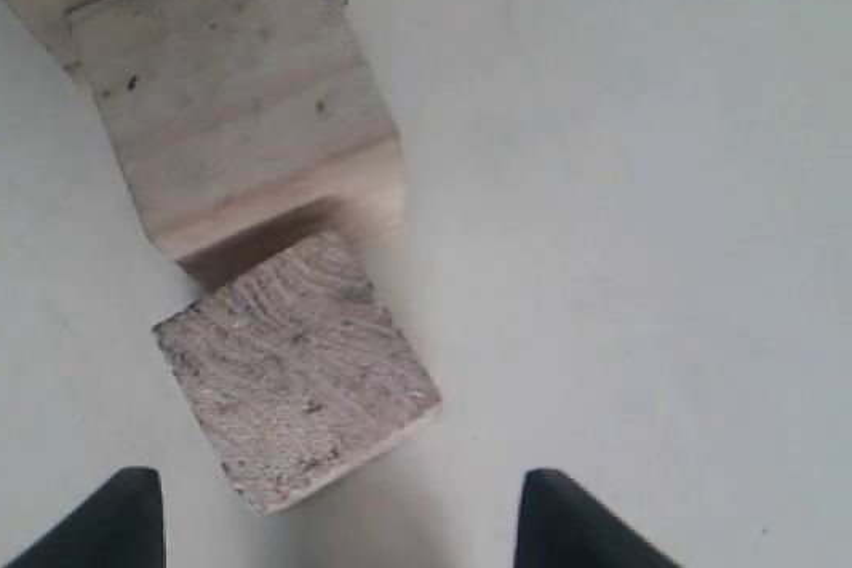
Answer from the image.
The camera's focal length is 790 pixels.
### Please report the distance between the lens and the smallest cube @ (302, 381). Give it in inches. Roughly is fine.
7 inches

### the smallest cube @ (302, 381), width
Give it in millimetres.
48 millimetres

